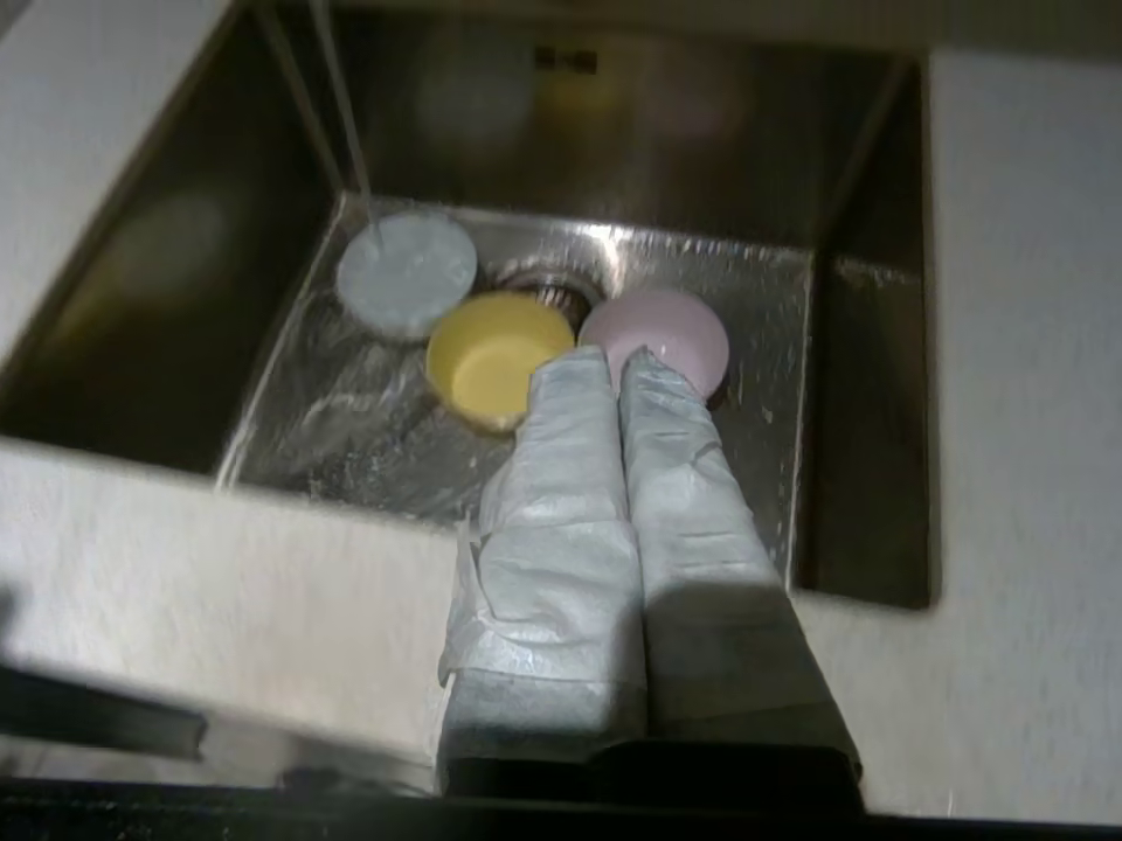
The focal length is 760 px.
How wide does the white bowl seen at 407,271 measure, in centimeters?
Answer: 11.6
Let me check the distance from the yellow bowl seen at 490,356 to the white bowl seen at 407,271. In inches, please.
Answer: 3.9
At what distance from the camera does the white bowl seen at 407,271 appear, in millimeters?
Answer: 611
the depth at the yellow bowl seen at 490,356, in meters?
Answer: 0.593
